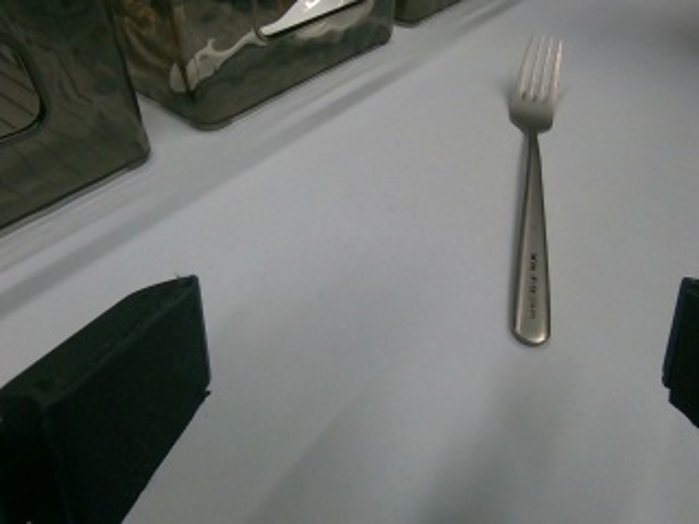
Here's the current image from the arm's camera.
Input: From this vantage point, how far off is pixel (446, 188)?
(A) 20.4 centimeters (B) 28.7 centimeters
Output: A
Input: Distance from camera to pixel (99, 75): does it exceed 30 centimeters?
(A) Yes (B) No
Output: B
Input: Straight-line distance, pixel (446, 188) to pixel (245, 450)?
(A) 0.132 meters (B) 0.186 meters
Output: A
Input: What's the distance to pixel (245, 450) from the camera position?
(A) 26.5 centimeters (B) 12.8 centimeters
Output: B
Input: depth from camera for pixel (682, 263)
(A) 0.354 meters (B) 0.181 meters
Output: B
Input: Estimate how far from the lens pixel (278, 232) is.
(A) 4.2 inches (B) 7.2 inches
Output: B
